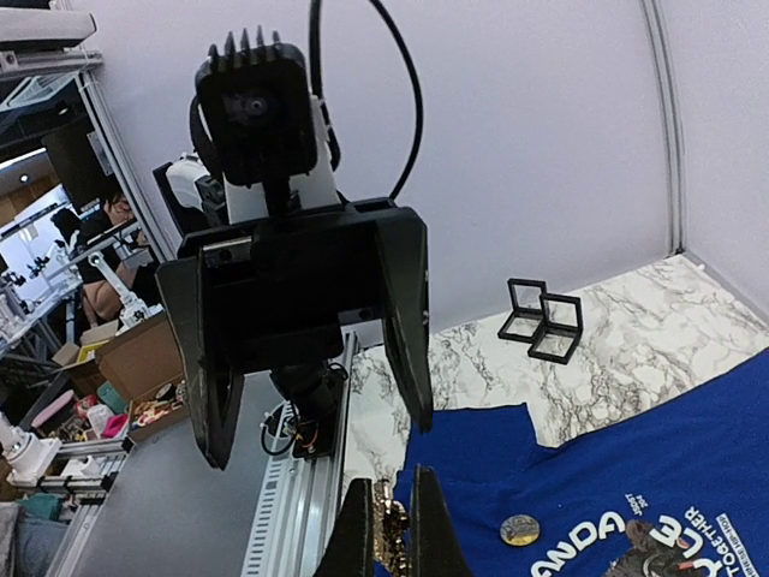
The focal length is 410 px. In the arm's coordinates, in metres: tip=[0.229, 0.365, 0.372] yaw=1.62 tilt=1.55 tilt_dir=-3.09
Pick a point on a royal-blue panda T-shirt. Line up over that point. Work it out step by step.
Royal-blue panda T-shirt: at (657, 493)
Going straight down, the gripper lands: below the image
Error right in the image ≈ 0.215 m
Error up in the image ≈ 0.138 m
Image right, in the arm's axes = (cos(yaw), sin(yaw)) = (cos(1.62), sin(1.62)) = (-0.049, 0.999)
Image up, in the arm's axes = (-sin(yaw), cos(yaw)) = (-0.999, -0.049)
Move = error right × image right + error up × image up = 0.215 × (-0.049, 0.999) + 0.138 × (-0.999, -0.049) = (-0.148, 0.208) m
Target = tip + move = (0.229, 0.365) + (-0.148, 0.208) = (0.081, 0.573) m
Distance to move = √((-0.148)² + 0.208²) = 0.255 m
Already lined up (within 0.02 m)? 0.255 ≥ 0.02, so no
